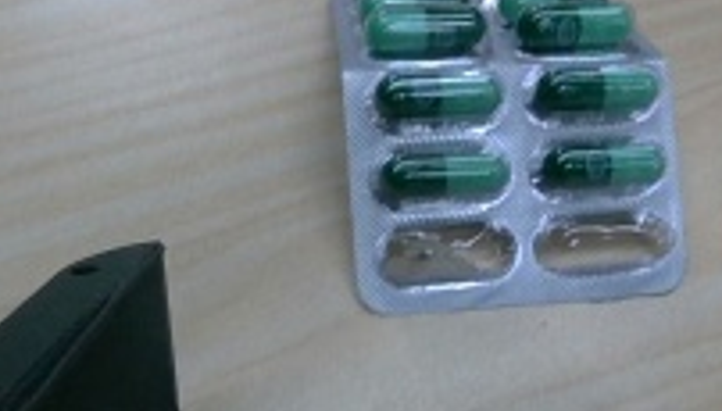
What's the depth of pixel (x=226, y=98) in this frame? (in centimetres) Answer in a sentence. The camera is separated from pixel (x=226, y=98) by 15.2 cm.
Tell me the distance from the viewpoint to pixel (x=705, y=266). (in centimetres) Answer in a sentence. The estimated depth of pixel (x=705, y=266) from the camera is 13.5 cm.
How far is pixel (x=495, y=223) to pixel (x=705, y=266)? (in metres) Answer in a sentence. In the real scene, pixel (x=495, y=223) and pixel (x=705, y=266) are separated by 0.040 m, point to point.
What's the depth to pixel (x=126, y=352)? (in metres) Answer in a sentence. From where the picture was taken, pixel (x=126, y=352) is about 0.084 m away.
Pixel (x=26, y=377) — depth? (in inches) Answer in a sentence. The z-distance from the camera to pixel (x=26, y=377) is 2.7 in.
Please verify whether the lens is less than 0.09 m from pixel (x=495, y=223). no
